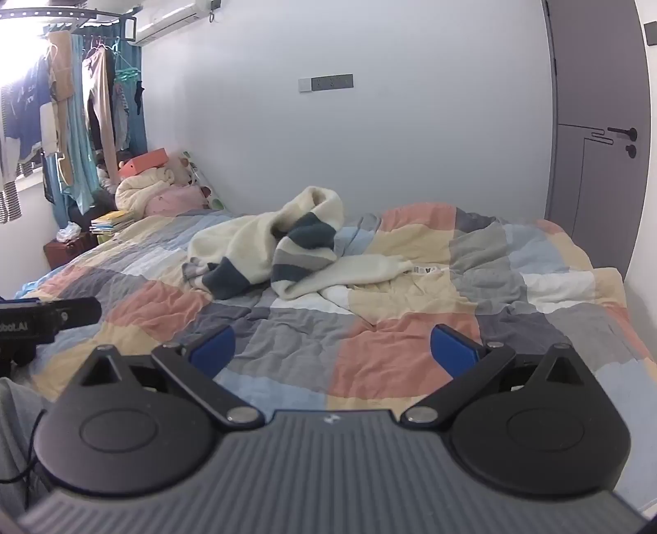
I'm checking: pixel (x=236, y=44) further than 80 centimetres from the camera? Yes.
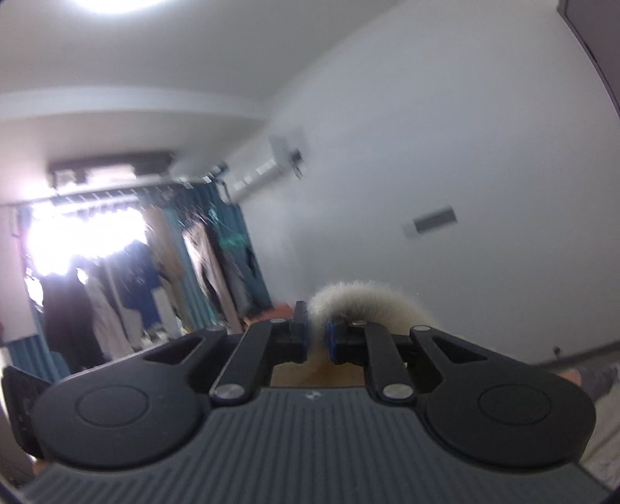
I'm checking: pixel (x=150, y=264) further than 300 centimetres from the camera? No.
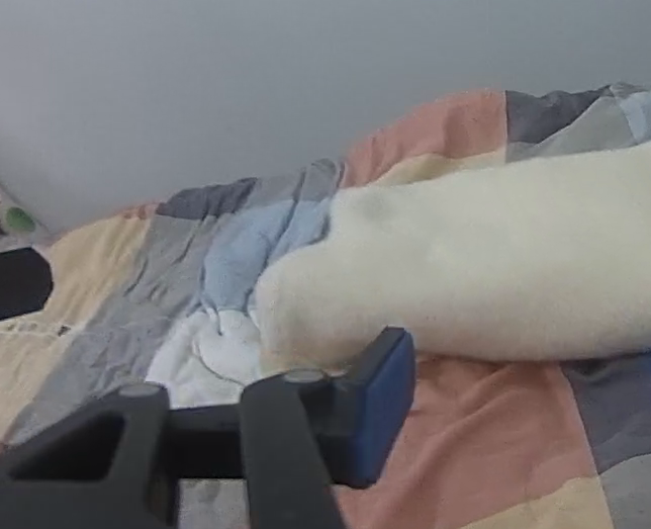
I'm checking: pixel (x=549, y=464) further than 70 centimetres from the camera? No.
